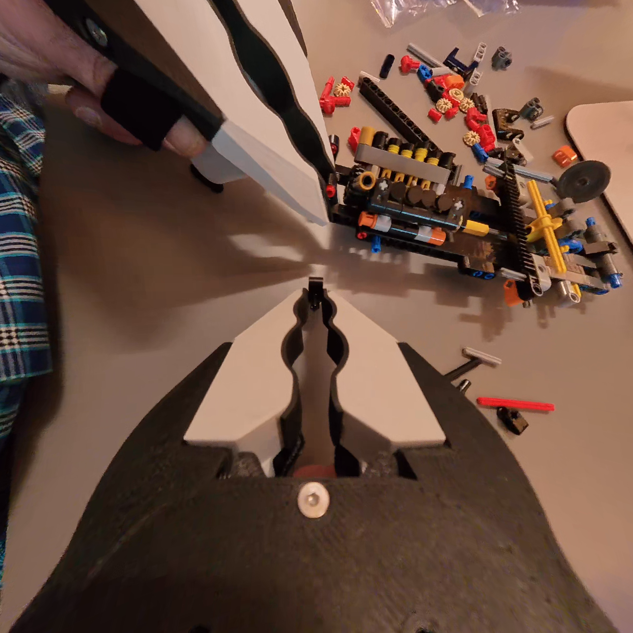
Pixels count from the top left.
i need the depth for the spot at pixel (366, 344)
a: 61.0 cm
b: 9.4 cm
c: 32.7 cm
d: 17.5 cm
b: 9.4 cm

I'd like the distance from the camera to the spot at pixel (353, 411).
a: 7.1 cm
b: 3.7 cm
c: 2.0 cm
a: 7.1 cm

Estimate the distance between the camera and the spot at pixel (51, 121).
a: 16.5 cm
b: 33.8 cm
a: 16.5 cm

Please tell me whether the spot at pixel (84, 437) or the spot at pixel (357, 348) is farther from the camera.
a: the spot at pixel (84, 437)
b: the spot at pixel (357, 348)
a: the spot at pixel (84, 437)

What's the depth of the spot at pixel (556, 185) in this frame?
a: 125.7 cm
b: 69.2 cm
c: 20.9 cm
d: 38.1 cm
c: 20.9 cm

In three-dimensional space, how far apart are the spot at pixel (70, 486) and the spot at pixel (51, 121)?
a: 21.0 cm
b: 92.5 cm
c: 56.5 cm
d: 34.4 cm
a: 21.0 cm

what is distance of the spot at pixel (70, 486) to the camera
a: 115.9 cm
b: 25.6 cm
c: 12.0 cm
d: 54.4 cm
c: 12.0 cm

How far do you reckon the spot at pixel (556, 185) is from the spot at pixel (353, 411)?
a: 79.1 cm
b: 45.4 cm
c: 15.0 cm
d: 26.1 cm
d: 26.1 cm

